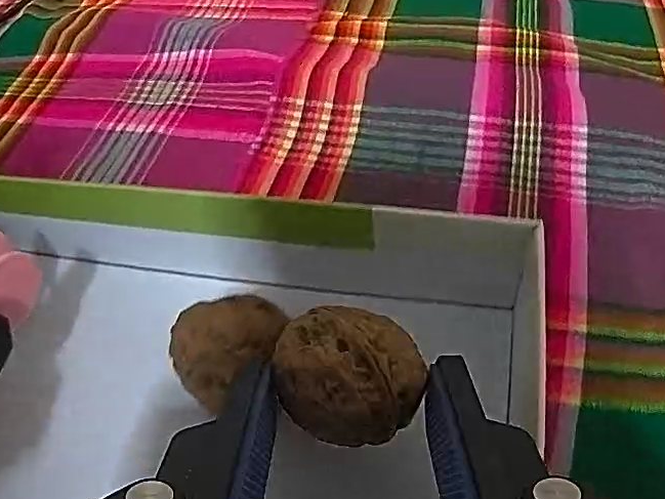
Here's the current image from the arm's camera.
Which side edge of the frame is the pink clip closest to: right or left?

left

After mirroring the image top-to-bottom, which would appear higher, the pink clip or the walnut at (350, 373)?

the walnut

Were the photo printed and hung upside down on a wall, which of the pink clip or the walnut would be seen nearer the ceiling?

the walnut

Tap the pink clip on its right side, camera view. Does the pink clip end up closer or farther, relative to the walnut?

farther

